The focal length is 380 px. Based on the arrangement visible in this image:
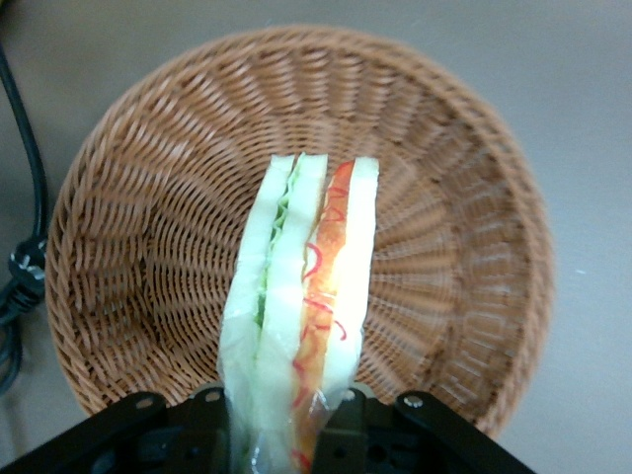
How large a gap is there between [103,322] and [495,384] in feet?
0.79

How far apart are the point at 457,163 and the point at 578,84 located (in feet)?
0.40

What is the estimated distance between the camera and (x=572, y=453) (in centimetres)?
28.6

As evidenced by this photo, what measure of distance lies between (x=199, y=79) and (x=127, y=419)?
0.18m

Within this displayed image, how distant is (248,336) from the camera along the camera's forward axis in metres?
0.12

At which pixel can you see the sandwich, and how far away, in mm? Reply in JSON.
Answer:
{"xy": [307, 285], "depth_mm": 119}

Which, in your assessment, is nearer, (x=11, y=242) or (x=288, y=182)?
(x=288, y=182)

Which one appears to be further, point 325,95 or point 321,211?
point 325,95

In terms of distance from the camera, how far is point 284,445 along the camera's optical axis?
0.11 m

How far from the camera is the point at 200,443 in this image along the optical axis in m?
0.09

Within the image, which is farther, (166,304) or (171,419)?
(166,304)

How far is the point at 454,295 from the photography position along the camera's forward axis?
0.26 m

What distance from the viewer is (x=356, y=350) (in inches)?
4.65

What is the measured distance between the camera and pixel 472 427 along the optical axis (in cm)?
10.1

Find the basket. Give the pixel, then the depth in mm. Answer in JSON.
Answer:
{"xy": [139, 246], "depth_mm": 258}

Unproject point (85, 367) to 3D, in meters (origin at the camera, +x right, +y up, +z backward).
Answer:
(-0.136, -0.073, -0.222)

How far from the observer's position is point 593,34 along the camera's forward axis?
0.886 ft

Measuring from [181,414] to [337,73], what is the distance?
196mm

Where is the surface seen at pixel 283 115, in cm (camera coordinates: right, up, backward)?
(-2.3, 8.5, -25.5)
